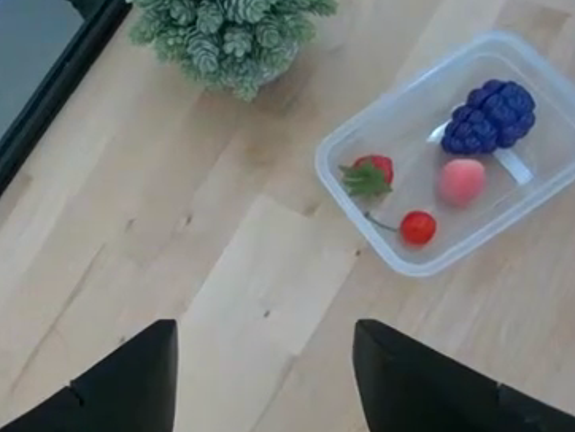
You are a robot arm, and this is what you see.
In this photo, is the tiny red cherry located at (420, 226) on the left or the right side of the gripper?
right
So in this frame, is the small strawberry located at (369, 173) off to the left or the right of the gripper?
right
